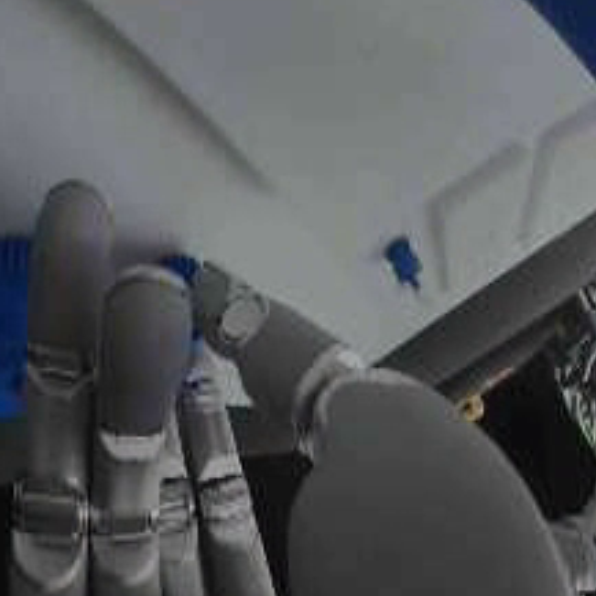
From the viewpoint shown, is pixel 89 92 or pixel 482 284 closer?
pixel 89 92

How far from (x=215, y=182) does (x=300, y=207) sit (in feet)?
0.117

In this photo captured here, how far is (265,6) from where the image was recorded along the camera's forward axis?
0.076 m

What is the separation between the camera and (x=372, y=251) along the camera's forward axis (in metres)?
0.179

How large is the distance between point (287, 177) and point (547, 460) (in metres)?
2.914

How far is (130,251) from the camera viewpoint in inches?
4.38

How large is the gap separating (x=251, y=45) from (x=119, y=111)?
0.032m

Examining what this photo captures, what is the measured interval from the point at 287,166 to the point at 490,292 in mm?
293

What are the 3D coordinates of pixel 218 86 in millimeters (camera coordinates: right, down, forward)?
(-18, -42, 86)

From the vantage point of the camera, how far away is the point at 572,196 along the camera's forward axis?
22.8 centimetres

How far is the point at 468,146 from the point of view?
14.5cm

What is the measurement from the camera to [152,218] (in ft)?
0.353

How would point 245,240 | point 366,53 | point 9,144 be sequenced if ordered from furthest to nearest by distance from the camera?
point 245,240, point 366,53, point 9,144

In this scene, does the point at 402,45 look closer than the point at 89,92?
No

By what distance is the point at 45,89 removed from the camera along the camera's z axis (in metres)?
0.066

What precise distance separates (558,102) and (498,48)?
60 mm

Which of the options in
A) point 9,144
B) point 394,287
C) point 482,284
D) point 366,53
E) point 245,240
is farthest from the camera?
point 482,284

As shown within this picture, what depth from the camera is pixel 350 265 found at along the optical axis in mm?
181

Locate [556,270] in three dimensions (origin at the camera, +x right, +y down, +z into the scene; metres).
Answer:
(0.306, -0.043, 0.390)

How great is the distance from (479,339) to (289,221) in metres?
0.469

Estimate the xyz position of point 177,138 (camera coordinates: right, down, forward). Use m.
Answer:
(-0.030, -0.034, 0.093)

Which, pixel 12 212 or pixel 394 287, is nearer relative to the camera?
pixel 12 212

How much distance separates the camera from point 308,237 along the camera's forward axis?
0.495 feet
